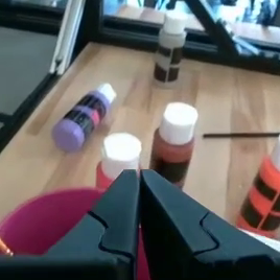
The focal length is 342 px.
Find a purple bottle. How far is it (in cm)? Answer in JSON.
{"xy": [85, 117], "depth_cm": 36.1}
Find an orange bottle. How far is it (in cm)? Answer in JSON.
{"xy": [274, 179], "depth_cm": 25.1}
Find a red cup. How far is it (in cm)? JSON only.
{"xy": [54, 219], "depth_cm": 16.1}
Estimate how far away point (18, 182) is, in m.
0.326
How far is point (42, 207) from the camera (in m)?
0.155
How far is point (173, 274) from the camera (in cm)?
7.2
